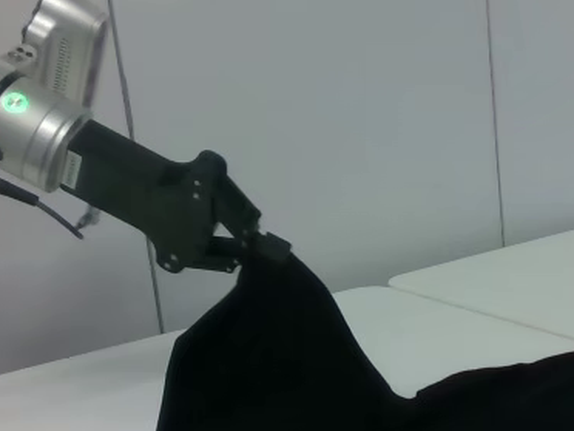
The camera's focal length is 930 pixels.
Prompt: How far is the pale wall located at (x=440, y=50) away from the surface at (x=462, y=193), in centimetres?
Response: 15.6 cm

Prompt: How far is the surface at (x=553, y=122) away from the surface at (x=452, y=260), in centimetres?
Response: 19.3 cm

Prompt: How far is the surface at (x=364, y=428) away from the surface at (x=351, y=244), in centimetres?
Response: 43.9 cm

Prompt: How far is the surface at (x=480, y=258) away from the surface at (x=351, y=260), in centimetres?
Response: 13.5 cm

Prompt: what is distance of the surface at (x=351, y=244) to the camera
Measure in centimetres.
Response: 97.2 cm

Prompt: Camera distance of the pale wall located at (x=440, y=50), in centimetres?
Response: 97.8 cm

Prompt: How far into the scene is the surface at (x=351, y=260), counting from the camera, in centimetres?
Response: 97.4 cm

